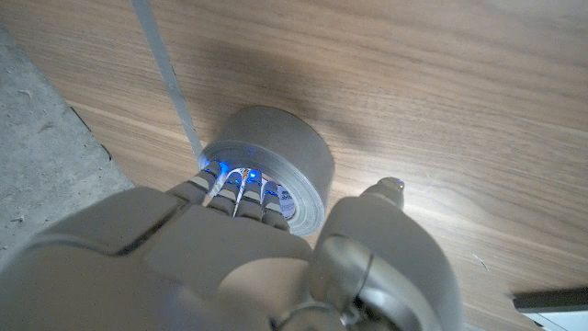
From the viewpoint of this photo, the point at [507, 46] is 5 inches away.
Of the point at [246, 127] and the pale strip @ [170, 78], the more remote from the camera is the pale strip @ [170, 78].
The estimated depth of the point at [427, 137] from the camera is 7 inches.
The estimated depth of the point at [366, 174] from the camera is 9 inches.
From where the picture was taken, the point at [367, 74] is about 6 inches away.
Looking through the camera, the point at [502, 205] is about 8 inches away.
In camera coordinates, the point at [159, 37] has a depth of 7 inches.
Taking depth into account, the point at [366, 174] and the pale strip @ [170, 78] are 9 inches apart.
